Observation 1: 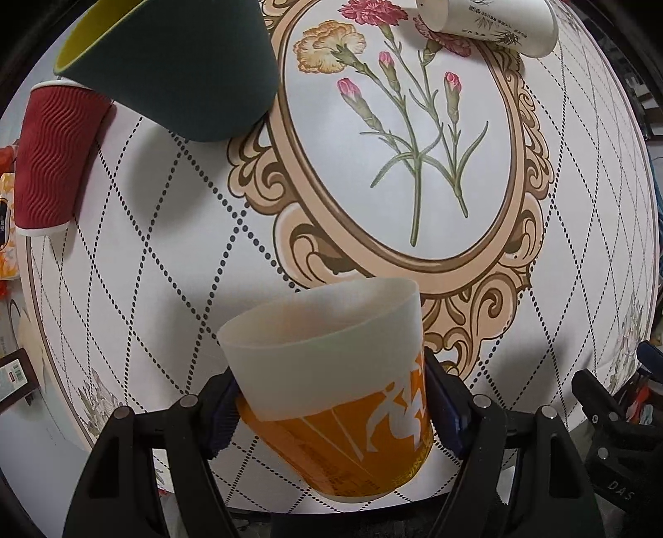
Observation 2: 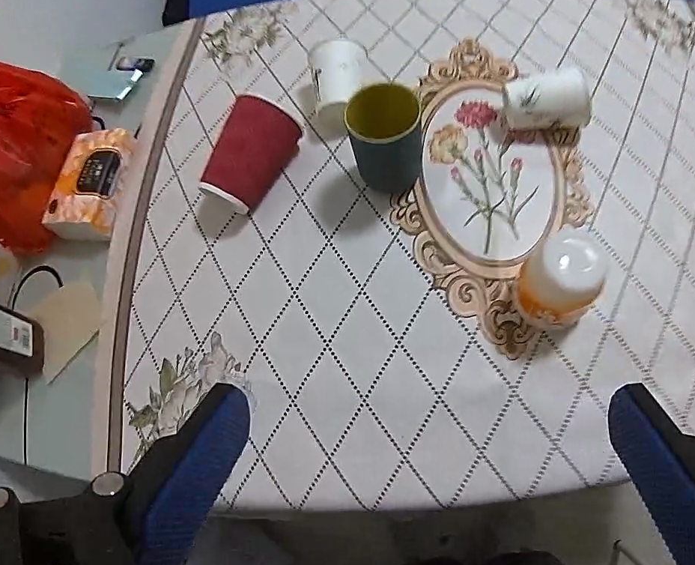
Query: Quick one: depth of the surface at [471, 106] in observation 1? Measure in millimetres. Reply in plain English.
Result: It's 116 mm away.
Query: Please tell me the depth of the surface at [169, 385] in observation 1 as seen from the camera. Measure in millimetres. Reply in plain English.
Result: It's roughly 136 mm from the lens.
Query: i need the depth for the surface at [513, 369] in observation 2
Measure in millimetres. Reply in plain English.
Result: About 396 mm from the camera.
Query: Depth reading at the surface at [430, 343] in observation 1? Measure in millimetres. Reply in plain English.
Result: The surface at [430, 343] in observation 1 sits about 135 mm away.
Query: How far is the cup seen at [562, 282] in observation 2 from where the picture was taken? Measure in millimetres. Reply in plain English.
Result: About 330 mm from the camera.
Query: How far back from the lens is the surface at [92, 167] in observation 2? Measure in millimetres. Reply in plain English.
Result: It's roughly 491 mm from the lens.
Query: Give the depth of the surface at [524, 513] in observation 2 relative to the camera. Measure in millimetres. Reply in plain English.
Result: It's roughly 957 mm from the lens.
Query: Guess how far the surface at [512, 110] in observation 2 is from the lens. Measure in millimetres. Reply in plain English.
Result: Close to 444 mm.
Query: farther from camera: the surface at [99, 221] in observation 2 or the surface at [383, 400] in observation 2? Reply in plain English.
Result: That would be the surface at [99, 221] in observation 2.
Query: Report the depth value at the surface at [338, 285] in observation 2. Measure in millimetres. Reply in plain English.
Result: The camera is 445 mm from the surface at [338, 285] in observation 2.
